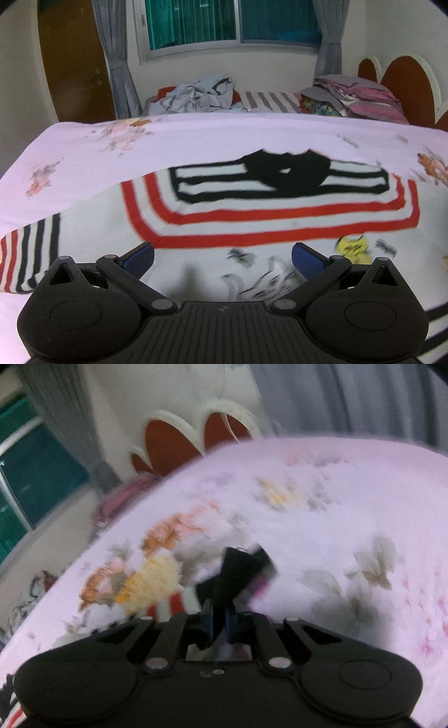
The surface at (x=63, y=470) has a depth from the camera of 1.383 meters.
In camera coordinates, the surface at (x=255, y=399) has a depth of 0.664 meters.
From the camera, the surface at (x=110, y=491) is more distant than the surface at (x=232, y=399) by 0.927 meters.
Out of the bedsheet located at (x=322, y=498) and the surface at (x=210, y=656), closest to the camera is the surface at (x=210, y=656).
In camera coordinates, the surface at (x=56, y=537) has a depth of 1.422 meters.
In camera coordinates, the surface at (x=98, y=585) has a depth of 0.337 meters.
